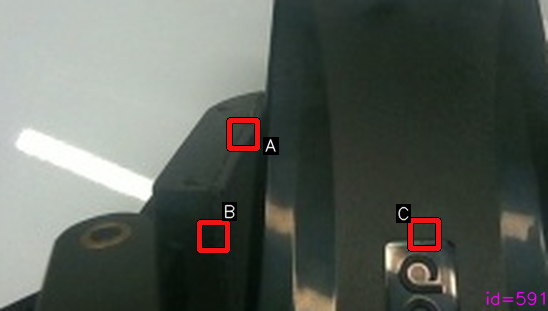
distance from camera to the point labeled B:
7.1 centimeters
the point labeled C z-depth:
7.4 centimeters
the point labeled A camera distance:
8.5 centimeters
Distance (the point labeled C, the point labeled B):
2.8 centimeters
